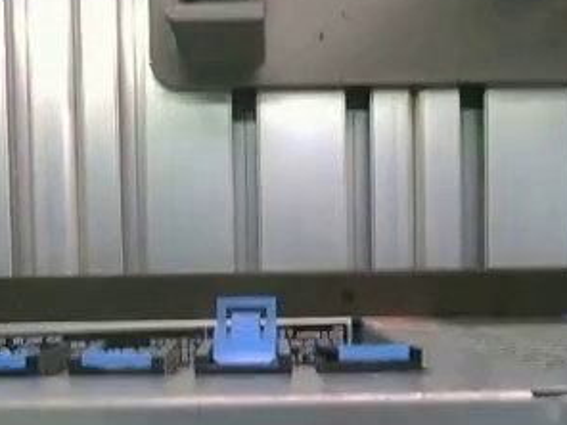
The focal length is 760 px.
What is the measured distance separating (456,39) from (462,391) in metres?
0.19

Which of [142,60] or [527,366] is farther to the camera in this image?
[142,60]

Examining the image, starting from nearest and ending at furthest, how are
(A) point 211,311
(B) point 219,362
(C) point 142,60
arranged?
1. (B) point 219,362
2. (A) point 211,311
3. (C) point 142,60

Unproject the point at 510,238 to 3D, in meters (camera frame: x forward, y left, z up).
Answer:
(0.268, -0.079, -0.009)

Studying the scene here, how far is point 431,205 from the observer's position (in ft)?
0.88

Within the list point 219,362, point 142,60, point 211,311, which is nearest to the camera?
point 219,362

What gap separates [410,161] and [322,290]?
57 millimetres

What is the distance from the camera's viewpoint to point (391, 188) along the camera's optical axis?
26.8cm

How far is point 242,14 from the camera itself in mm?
228

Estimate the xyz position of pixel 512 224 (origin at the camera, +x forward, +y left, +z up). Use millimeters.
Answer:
(269, -80, -5)

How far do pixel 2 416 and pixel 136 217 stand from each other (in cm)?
17.2

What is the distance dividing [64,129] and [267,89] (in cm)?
7.2

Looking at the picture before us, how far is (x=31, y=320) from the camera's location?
0.25 m

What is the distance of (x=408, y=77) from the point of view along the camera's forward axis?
26.7 cm

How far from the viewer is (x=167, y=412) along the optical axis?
95 millimetres

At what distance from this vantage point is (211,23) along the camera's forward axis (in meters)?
0.23

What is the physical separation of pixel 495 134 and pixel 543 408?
18.7 centimetres

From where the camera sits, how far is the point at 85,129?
10.46 inches

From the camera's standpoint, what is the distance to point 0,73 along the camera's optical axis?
266 mm

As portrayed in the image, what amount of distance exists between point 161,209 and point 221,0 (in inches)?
2.81

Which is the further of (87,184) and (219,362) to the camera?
(87,184)

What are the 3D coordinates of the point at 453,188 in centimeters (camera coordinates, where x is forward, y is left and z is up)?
(26.9, -5.9, 0.8)

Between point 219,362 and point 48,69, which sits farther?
point 48,69
